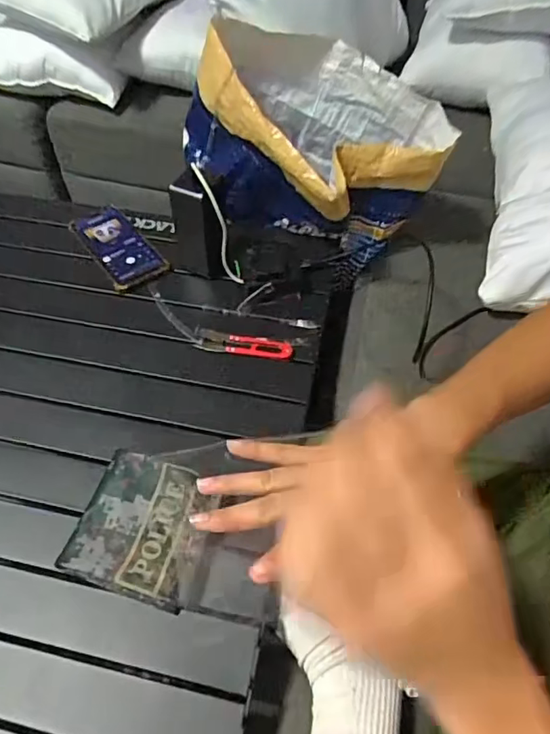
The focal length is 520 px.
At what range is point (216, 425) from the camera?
575 millimetres

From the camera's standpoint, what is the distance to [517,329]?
0.413 metres

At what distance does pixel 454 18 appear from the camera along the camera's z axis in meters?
0.921

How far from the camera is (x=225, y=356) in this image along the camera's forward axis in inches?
24.74

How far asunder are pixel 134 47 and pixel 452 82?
1.993 feet

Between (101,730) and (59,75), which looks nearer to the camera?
(101,730)

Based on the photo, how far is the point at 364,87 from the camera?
0.721 meters

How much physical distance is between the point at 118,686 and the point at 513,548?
1.133ft

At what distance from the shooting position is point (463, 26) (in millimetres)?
924

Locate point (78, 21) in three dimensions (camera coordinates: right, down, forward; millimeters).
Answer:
(-367, -641, 976)

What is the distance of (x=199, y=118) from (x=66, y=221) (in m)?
0.247

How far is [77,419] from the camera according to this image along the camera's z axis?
22.52 inches

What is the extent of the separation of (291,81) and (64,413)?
536 millimetres

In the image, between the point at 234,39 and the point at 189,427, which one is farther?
the point at 234,39

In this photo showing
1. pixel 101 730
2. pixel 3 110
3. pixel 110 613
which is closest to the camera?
pixel 101 730

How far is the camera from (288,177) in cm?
65.8

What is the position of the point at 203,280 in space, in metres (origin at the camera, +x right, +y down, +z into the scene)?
(-0.096, -0.114, 0.695)

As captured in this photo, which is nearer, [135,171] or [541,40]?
[541,40]

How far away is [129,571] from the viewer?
0.456 m

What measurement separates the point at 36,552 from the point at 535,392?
451mm

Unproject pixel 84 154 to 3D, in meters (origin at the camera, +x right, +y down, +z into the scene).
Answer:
(-0.413, -0.457, 1.128)

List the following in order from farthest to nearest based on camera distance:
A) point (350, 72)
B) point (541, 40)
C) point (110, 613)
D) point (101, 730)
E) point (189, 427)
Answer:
point (541, 40)
point (350, 72)
point (189, 427)
point (110, 613)
point (101, 730)

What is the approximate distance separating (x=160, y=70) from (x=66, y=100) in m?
0.206
